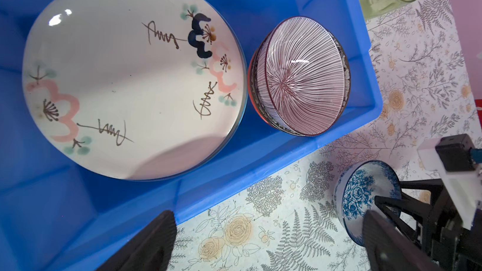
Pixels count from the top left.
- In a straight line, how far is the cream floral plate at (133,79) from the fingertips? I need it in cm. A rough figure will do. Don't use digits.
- twenty-one centimetres
